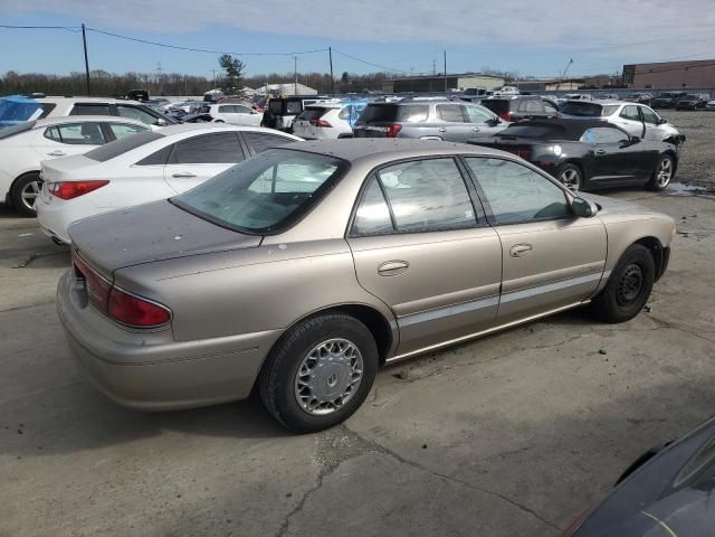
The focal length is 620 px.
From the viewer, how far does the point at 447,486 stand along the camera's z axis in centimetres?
300

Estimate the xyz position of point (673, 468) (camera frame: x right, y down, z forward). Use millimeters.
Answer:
(988, 624, 1946)

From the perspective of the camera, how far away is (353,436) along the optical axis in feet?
11.2

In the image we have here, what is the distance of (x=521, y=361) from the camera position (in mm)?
4367

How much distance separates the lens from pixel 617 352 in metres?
4.53

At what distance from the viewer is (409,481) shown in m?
3.03

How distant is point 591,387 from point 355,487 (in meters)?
1.84

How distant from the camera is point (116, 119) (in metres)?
9.31

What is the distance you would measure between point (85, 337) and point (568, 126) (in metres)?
9.35

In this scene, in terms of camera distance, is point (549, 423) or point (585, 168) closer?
point (549, 423)

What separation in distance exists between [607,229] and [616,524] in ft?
10.7

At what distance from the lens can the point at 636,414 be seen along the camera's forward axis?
3.68m

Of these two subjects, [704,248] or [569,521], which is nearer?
[569,521]

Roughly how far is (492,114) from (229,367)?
13102 mm

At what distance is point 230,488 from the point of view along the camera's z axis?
2973 millimetres

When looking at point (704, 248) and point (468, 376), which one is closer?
point (468, 376)

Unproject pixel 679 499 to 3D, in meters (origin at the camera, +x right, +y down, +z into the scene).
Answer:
(0.90, 0.64, 1.73)

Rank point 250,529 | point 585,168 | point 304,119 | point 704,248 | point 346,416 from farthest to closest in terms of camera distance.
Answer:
point 304,119, point 585,168, point 704,248, point 346,416, point 250,529

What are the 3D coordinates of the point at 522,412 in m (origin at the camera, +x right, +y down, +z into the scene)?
(0.98, 0.85, 3.69)

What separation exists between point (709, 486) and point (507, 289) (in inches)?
94.5

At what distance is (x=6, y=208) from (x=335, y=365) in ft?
27.7

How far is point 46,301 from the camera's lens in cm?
540

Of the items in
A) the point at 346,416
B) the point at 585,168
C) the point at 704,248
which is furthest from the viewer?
the point at 585,168
